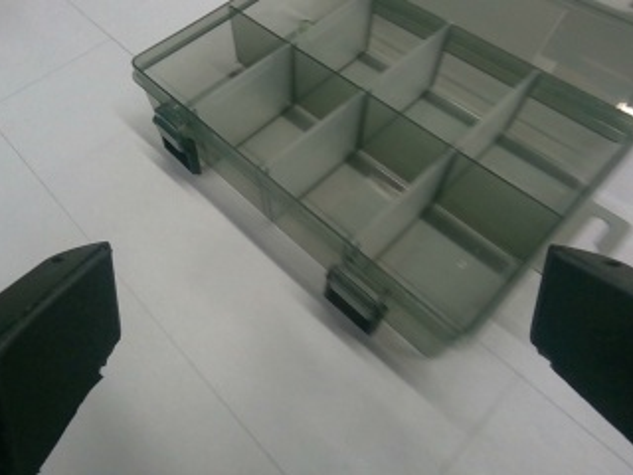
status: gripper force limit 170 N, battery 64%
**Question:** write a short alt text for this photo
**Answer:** a robot gripper's view of a translucent compartment box on a pale surface with thin lines.

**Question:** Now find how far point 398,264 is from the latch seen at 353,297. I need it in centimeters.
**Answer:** 4.4 centimetres

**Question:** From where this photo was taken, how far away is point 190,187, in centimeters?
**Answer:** 22.0 centimetres

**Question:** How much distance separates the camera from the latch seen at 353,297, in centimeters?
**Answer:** 16.5 centimetres

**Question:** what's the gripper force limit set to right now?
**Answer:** 170 N

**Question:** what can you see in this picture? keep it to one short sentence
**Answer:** a see-through plastic box with dividers on a white surface, plus two dark gripper fingers at the edges.

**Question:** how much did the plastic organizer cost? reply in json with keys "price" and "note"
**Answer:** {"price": null, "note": "can't tell the price from a photo"}

